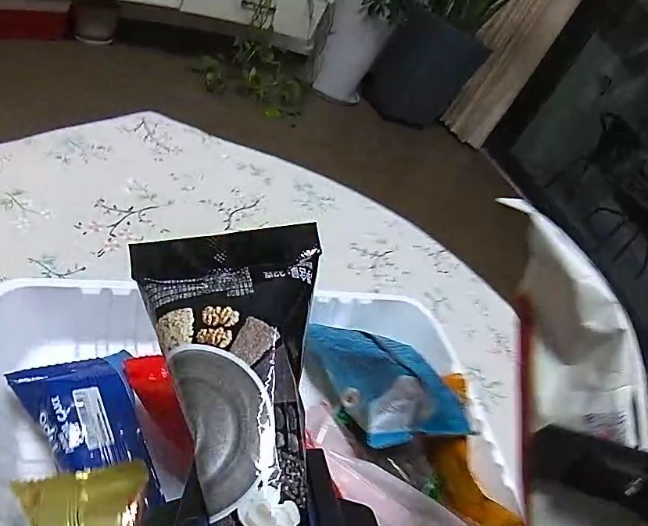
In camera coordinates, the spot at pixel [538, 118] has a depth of 2.554 meters.
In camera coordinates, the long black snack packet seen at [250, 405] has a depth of 0.102 meters.
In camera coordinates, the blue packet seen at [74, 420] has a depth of 0.172 meters.
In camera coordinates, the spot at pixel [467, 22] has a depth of 1.969 meters.
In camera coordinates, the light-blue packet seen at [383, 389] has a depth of 0.240 meters.
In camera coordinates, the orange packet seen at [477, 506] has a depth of 0.244 meters.
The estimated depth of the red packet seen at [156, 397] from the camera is 0.198 meters.
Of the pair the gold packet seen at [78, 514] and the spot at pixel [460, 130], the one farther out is the spot at pixel [460, 130].
